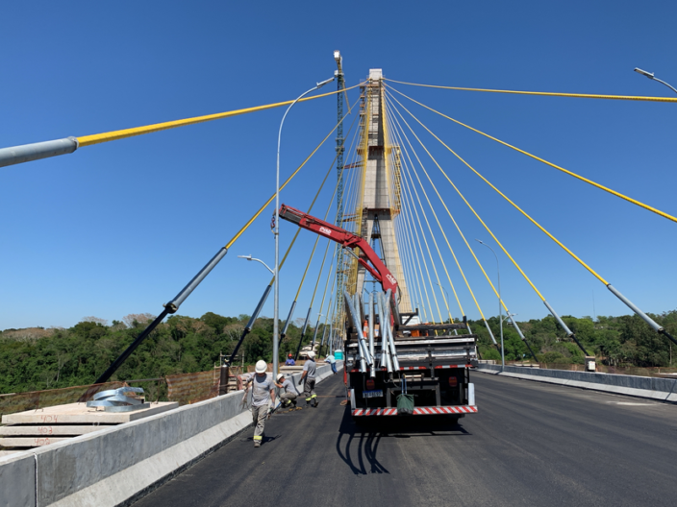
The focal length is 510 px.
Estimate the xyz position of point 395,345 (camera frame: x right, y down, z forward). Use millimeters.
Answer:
(1231, 1971, 10974)

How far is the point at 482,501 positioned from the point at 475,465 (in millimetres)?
1972

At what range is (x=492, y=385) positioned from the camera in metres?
24.9

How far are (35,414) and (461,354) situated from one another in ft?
26.3

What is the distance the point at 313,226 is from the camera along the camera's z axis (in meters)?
19.5

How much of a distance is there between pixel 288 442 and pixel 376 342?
298 centimetres

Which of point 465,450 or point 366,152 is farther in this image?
point 366,152

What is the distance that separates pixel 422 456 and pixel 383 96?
956 inches

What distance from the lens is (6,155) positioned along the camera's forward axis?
422cm

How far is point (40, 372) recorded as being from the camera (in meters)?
68.6

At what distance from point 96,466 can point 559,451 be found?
7147 mm

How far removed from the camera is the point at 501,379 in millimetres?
30418

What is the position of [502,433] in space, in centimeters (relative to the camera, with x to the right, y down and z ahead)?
(340, 374, 1060)

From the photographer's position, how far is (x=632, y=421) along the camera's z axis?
12.3 m

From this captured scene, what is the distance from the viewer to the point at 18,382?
67339mm

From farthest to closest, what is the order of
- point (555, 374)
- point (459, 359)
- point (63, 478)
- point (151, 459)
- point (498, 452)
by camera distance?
point (555, 374) > point (459, 359) > point (498, 452) > point (151, 459) > point (63, 478)

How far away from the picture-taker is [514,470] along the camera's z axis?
732cm

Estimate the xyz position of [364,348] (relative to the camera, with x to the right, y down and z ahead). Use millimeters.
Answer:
(442, 1576, 8507)

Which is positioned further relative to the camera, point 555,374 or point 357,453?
point 555,374

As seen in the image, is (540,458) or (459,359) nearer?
(540,458)

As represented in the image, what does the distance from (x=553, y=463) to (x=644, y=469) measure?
1219 millimetres

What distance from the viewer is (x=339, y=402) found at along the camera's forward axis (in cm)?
1758

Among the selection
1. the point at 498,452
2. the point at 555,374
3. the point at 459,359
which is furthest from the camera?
the point at 555,374
